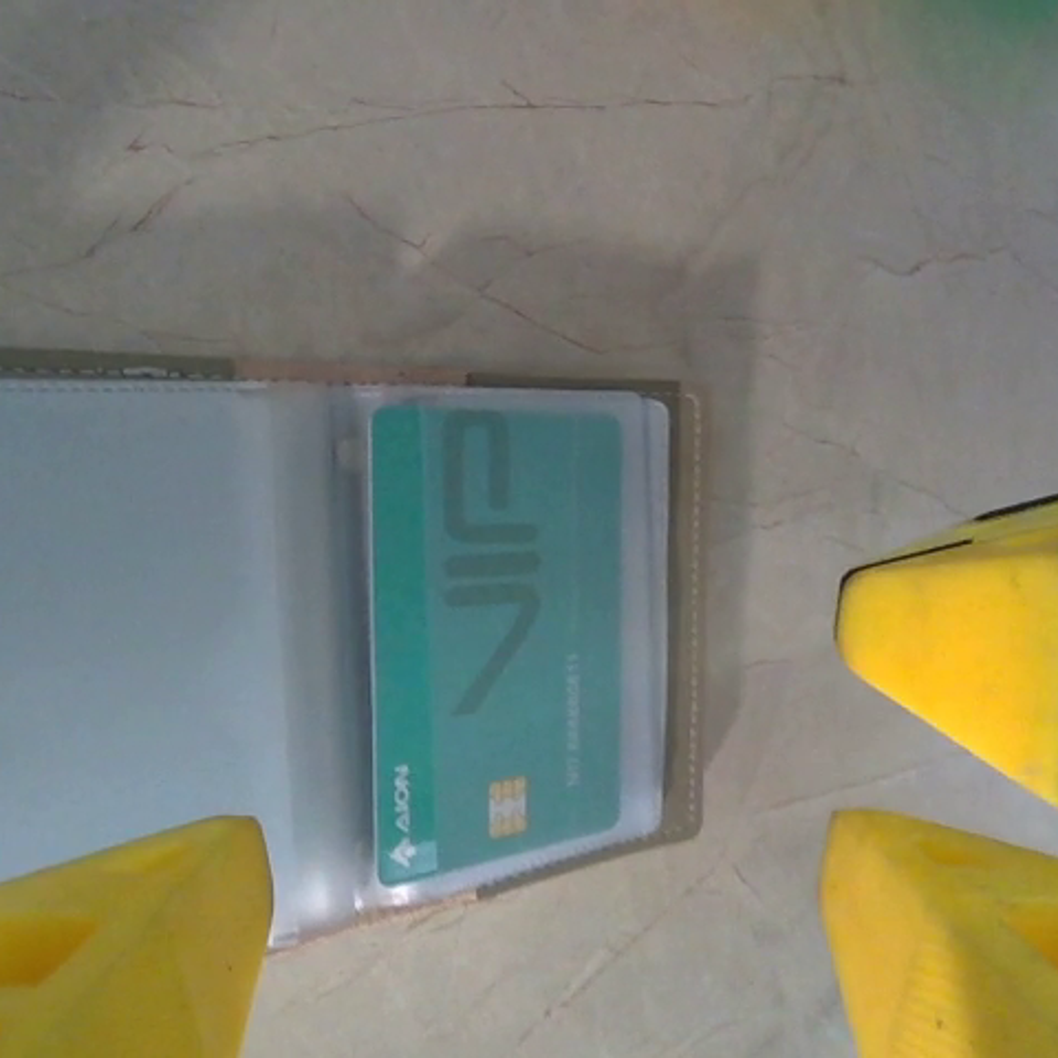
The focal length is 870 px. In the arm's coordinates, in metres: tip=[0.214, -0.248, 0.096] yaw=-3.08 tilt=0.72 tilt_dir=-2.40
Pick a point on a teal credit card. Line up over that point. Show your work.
Teal credit card: pixel (501, 640)
Going straight down, the gripper lands at: (316, 725)
Offset right in the picture ≈ 0.035 m
Offset up in the picture ≈ 0.012 m
Picture right, in the arm's axes = (cos(yaw), sin(yaw)) = (cos(-3.08), sin(-3.08)) = (-0.998, -0.062)
Picture up, in the arm's axes = (-sin(yaw), cos(yaw)) = (0.062, -0.998)
Move = offset right × picture right + offset up × picture up = 0.035 × (-0.998, -0.062) + 0.012 × (0.062, -0.998) = (-0.034, -0.014) m
Target = tip + move = (0.214, -0.248) + (-0.034, -0.014) = (0.180, -0.262) m
Distance to move = √((-0.034)² + (-0.014)²) = 0.037 m
Lined up already (within 0.02 m)? 0.037 ≥ 0.02, so no
